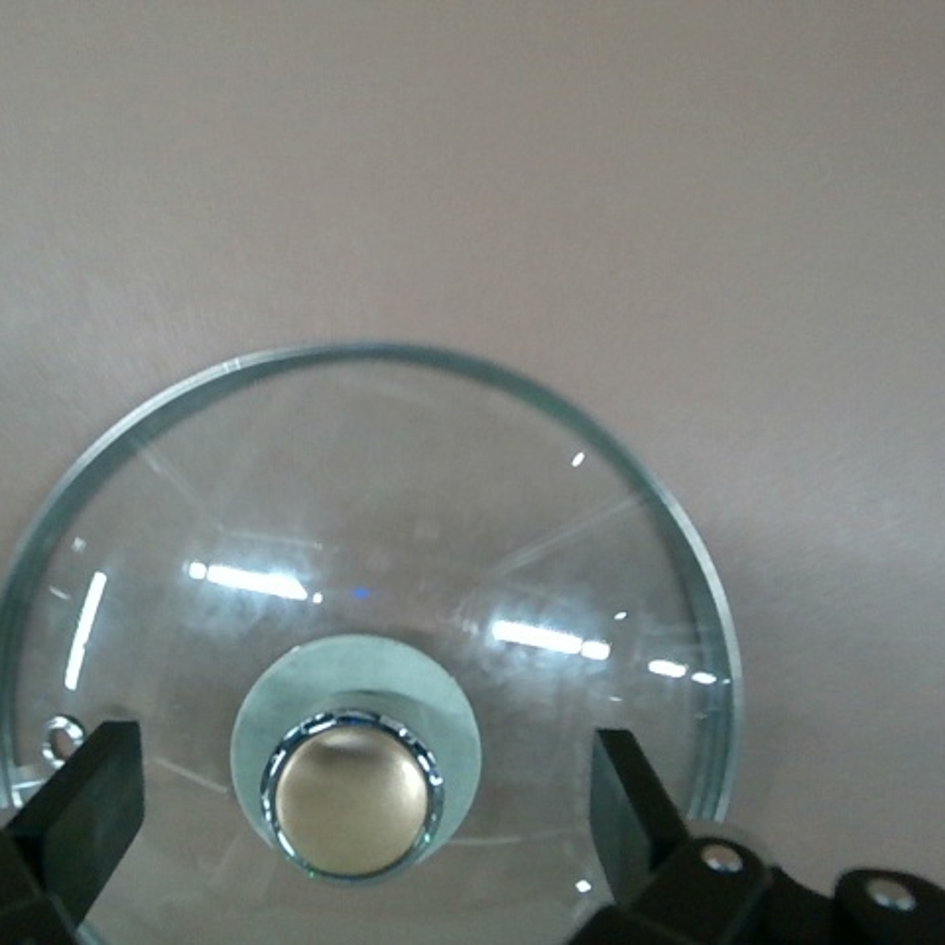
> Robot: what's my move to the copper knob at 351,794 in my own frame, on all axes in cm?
left 0.5, down 1.2 and forward 1.1
